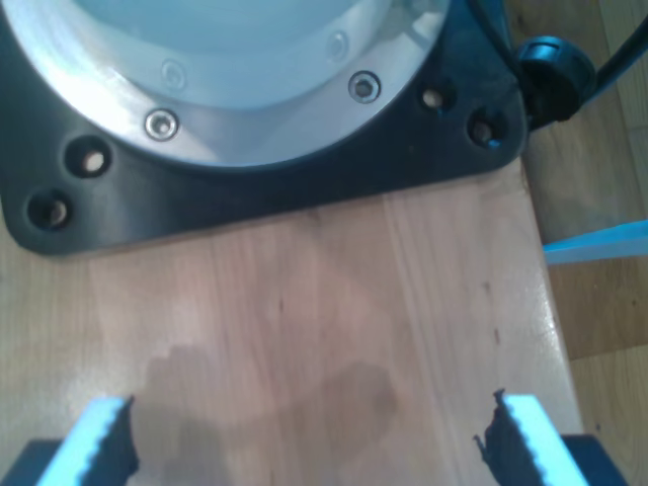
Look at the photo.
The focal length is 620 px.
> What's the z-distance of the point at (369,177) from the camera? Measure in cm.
Close to 17.5 cm.
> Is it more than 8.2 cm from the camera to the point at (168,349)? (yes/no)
yes
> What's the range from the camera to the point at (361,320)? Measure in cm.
It's about 17.7 cm away.
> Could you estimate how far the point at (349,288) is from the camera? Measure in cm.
17.8 cm.
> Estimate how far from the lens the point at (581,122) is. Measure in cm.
It's 98.4 cm away.
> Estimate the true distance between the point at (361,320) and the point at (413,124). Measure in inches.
Estimated: 2.2 in.
